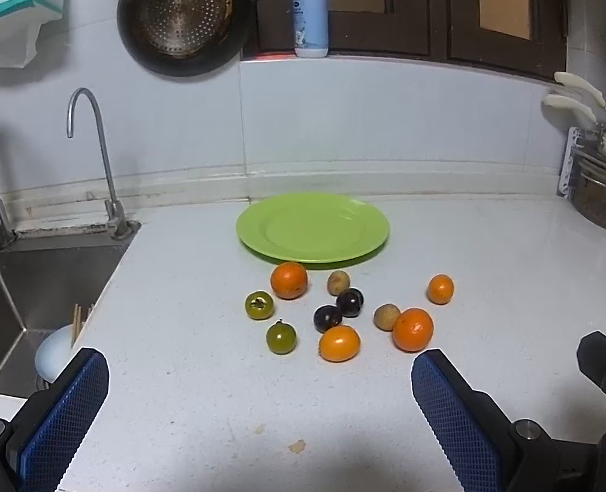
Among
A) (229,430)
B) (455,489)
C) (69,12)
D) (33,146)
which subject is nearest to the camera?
(455,489)

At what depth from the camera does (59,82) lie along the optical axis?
51.1cm

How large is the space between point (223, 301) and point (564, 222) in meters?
0.644

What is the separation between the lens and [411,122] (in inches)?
24.89

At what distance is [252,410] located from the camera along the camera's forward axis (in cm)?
27.4

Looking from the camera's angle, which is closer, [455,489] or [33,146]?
[455,489]

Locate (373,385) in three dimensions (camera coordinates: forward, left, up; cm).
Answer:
(29.9, -6.3, -12.0)

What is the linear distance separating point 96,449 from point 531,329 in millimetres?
440

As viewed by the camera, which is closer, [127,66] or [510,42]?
[127,66]

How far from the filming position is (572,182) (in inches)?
26.55

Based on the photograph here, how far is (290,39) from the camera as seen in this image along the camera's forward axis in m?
0.595

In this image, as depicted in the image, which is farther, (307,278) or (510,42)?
(510,42)

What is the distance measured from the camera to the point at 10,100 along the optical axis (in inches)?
19.82

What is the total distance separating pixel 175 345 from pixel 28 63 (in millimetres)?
594

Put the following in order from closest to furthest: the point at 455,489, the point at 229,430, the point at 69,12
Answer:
the point at 455,489 < the point at 229,430 < the point at 69,12

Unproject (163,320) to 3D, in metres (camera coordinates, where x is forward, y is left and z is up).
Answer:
(0.368, 0.148, -0.080)

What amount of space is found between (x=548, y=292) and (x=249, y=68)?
22.14 inches

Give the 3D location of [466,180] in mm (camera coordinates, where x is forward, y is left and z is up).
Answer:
(684, -332, 130)

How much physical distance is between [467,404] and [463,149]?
0.690 m

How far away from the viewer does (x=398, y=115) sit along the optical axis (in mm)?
623

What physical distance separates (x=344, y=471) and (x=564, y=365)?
0.837 feet

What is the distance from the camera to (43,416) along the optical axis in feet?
0.205

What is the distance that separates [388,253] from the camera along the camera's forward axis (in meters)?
0.492
